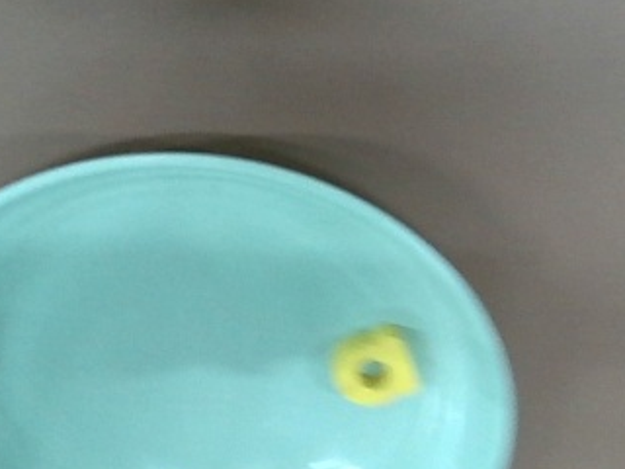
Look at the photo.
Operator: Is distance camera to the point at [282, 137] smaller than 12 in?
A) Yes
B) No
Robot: A)
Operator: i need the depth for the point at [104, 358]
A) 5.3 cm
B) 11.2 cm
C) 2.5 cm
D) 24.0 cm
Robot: D)
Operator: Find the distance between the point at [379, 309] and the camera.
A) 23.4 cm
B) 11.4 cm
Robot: A)
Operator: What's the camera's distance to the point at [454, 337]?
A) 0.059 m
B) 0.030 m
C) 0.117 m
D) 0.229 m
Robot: D)
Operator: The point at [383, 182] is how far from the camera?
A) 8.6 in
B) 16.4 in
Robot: A)
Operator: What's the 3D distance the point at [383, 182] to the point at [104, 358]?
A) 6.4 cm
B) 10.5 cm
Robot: B)
